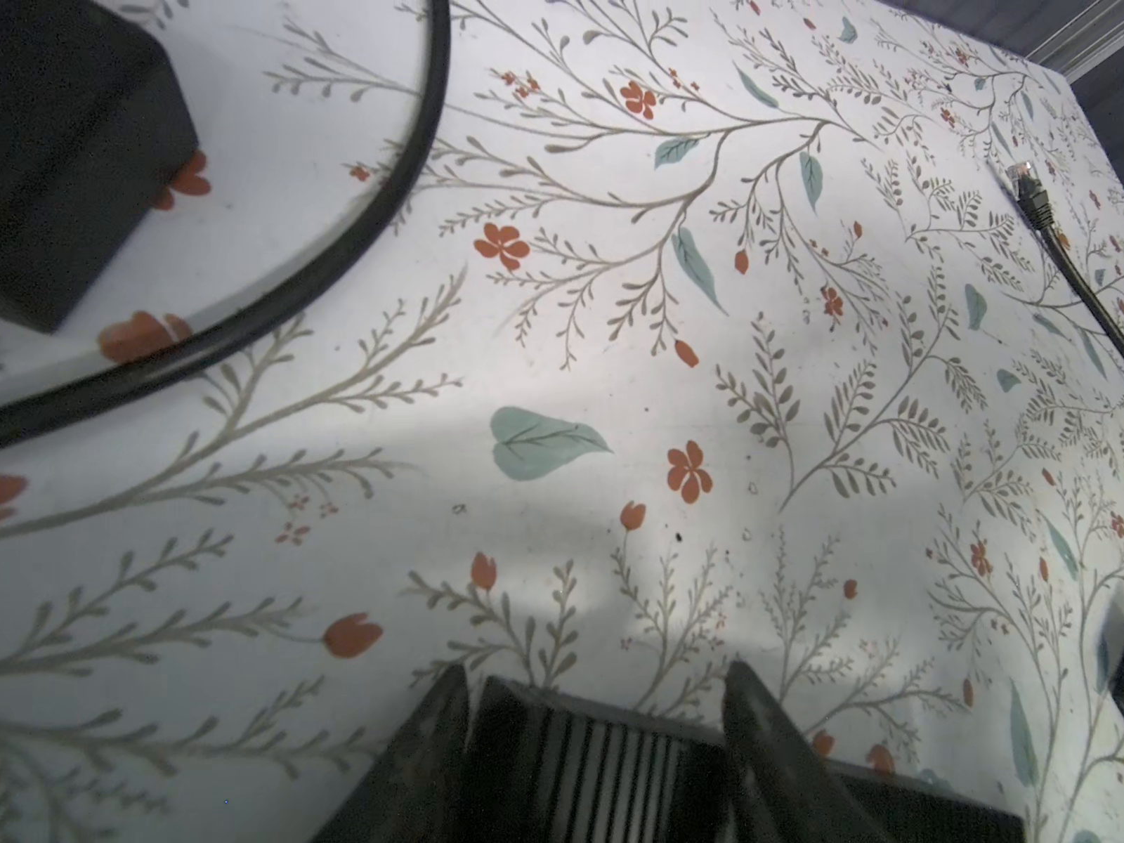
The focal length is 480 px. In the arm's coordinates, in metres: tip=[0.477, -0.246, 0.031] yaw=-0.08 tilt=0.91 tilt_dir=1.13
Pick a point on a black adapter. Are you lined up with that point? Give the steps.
Black adapter: at (57, 135)
Where the gripper would land if lowered straight down: (561, 684)
Error right in the picture ≈ -0.097 m
Error up in the picture ≈ 0.081 m
Picture right, in the arm's axes = (cos(yaw), sin(yaw)) = (cos(-0.08), sin(-0.08)) = (0.997, -0.080)
Picture up, in the arm's axes = (-sin(yaw), cos(yaw)) = (0.080, 0.997)
Move = error right × picture right + error up × picture up = -0.097 × (0.997, -0.080) + 0.081 × (0.080, 0.997) = (-0.090, 0.089) m
New position = tip + move = (0.477, -0.246) + (-0.090, 0.089) = (0.387, -0.157) m
Distance to move = √((-0.090)² + 0.089²) = 0.127 m
Lined up (within 0.02 m)? 0.127 ≥ 0.02, so no
